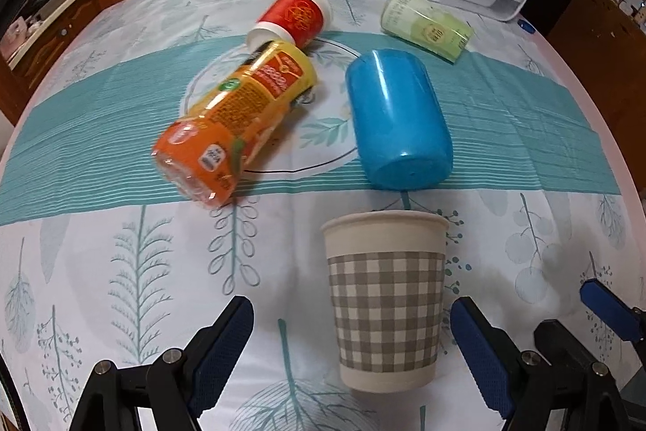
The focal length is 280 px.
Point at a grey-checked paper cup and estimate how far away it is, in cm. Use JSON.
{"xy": [386, 259], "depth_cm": 11.9}
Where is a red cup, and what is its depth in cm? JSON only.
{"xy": [301, 11], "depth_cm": 20.0}
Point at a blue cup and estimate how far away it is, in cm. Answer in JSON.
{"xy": [403, 138], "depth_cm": 16.1}
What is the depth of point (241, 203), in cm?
18.6
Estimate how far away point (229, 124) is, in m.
0.144
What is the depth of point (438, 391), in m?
0.158
